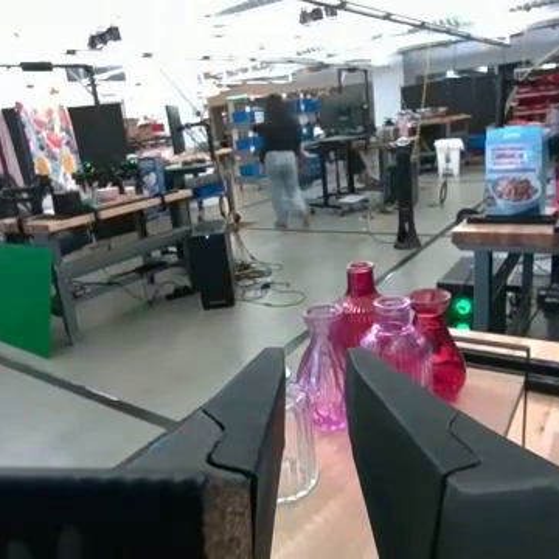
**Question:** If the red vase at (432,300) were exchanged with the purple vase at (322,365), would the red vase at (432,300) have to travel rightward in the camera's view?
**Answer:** no

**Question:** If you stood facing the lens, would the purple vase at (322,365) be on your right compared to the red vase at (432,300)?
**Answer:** yes

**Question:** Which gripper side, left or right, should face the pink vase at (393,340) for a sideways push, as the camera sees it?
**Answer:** right

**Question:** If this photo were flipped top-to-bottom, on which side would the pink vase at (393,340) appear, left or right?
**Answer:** right

